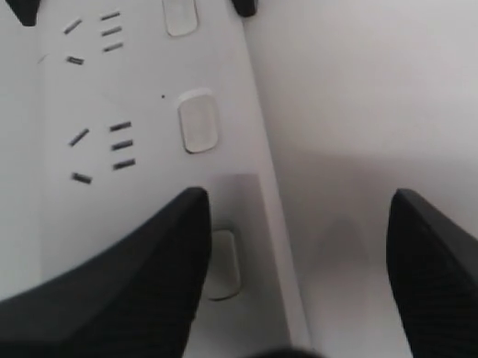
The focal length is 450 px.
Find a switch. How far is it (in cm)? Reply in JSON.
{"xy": [223, 262], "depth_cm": 12.4}
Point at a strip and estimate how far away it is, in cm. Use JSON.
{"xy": [139, 92], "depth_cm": 14.6}
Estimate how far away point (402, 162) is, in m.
0.15
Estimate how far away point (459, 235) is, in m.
0.09
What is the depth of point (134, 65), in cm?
14.9
